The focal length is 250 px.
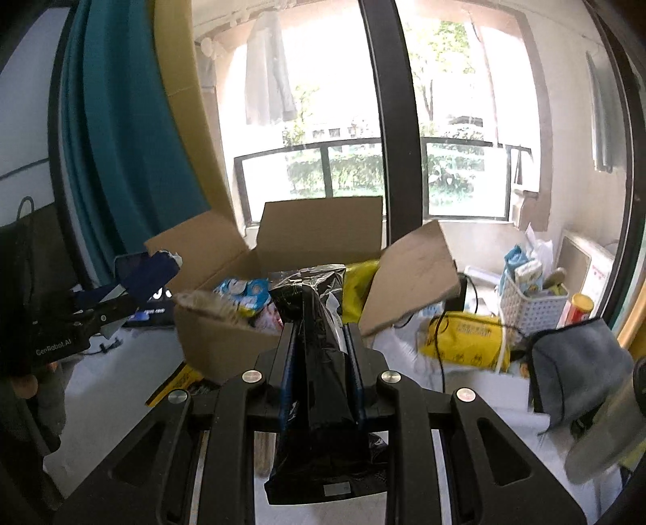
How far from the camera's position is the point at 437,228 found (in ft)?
1.066

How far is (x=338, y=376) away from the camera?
0.294 feet

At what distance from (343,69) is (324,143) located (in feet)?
2.049

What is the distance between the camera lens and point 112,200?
448 mm

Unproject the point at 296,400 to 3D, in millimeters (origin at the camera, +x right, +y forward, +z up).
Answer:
(-9, 86, -52)

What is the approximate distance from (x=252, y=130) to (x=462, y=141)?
1684mm

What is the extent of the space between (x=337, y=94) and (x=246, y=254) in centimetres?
162.4

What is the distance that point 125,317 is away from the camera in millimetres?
160

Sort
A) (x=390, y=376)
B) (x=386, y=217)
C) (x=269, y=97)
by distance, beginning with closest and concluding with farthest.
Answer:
(x=390, y=376), (x=386, y=217), (x=269, y=97)

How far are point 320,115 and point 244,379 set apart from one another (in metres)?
1.938

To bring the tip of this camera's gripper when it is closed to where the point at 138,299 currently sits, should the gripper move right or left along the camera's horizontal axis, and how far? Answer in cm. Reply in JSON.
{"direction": "left", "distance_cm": 16.5}

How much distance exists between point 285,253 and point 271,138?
5.406 feet

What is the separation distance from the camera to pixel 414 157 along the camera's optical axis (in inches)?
15.91

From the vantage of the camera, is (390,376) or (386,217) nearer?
(390,376)

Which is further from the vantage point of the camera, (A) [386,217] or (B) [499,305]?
(A) [386,217]

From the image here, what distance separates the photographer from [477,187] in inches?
65.42

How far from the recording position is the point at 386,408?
0.068m

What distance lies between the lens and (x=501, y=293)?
347mm

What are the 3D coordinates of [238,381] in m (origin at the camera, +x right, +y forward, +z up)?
(-0.028, 0.074, -0.040)

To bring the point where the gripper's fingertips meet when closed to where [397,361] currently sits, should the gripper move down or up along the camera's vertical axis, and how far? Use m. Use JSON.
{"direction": "down", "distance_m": 0.117}

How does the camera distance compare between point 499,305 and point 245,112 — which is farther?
point 245,112

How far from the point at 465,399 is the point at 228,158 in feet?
7.323

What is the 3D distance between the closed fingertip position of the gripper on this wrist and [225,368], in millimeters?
244

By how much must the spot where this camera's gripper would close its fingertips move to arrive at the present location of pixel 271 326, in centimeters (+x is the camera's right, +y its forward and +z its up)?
(-7.5, 23.5, -5.8)

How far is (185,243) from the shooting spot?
1.258 ft

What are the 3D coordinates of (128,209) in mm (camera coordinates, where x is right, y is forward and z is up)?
(-451, 448, 129)

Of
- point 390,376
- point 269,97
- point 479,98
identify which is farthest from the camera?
point 479,98
